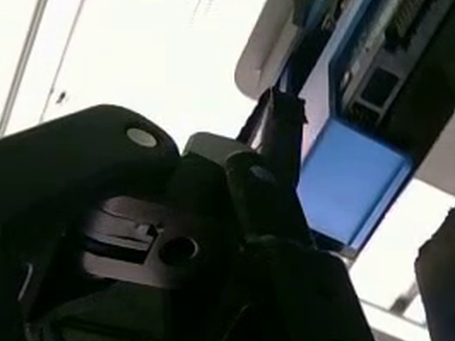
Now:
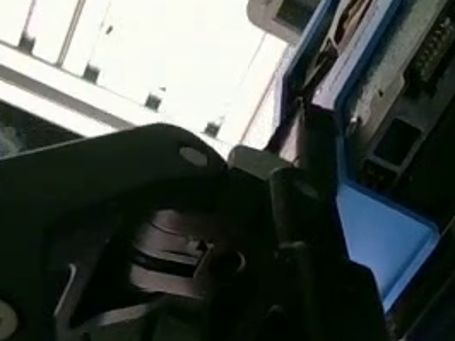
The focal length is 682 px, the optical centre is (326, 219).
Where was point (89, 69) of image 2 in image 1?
hidden
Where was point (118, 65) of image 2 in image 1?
hidden
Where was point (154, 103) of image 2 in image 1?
hidden
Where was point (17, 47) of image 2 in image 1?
out of view
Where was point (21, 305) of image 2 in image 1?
on the gripper
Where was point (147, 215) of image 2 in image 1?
on the gripper
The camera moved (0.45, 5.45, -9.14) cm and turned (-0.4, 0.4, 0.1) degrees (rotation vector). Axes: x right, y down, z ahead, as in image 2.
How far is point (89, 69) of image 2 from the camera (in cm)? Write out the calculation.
Same point in image 1: hidden, so can't triangulate
Depth ≈ 41.4 cm
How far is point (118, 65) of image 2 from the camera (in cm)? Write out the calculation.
Same point in image 1: hidden, so can't triangulate
Depth ≈ 41.0 cm
